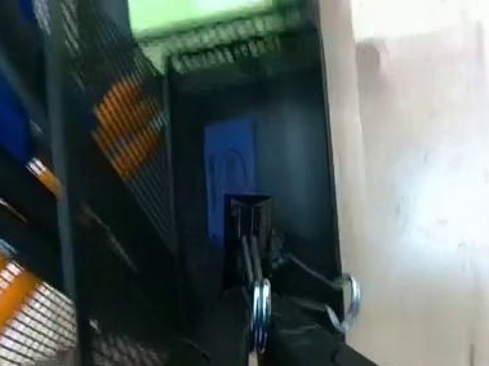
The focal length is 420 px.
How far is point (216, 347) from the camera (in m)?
0.072
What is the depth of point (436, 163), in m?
0.158
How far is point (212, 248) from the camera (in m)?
0.173
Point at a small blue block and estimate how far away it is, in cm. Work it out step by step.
Pixel: (230, 154)
Edges: (205, 184), (255, 181)
Size in pixels = √((255 − 205)² + (184 − 181)²) = 50 px
Physical size ≈ 2.1 cm
Depth = focal length × physical size / size in pixels = 420 × 2.1 / 50 = 17.6 cm
